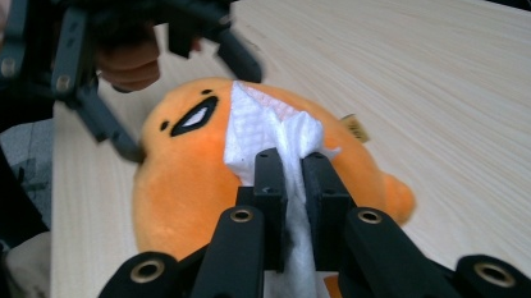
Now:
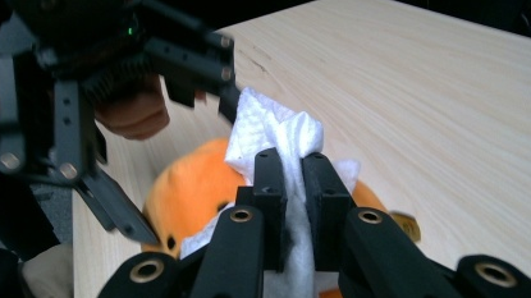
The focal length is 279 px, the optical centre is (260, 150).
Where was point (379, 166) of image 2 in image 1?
[379, 146]
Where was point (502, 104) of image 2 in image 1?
[510, 80]
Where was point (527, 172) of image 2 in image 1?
out of view
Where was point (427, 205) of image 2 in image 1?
[430, 185]
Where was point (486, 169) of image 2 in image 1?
[494, 148]
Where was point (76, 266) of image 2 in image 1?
[53, 253]
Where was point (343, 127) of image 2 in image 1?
[341, 106]
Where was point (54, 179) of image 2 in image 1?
moved
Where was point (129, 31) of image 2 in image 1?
moved
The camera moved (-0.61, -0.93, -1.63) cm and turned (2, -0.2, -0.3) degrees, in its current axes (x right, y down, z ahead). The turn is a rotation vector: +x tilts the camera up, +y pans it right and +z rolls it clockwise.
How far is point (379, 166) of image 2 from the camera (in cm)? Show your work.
In image 1: (379, 146)
Lens distortion: small
With the camera's turn undone = (379, 146) rotated by (-2, 0.2, 0.3) degrees = (380, 156)
Shift in y = 156 − 166 = -10 px
Pixels from centre = 156 − 150 = 6 px
Depth = (focal length × move down − pixels from centre × move ahead) / shift = (279 × (-0.93) − 6 × (-1.63)) / (-10) = (-259.47 − (-9.78)) / (-10) = -249.69 / (-10) = 25.0 cm
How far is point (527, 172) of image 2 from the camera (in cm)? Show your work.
In image 1: out of view, so can't triangulate
Depth ≈ 22.9 cm
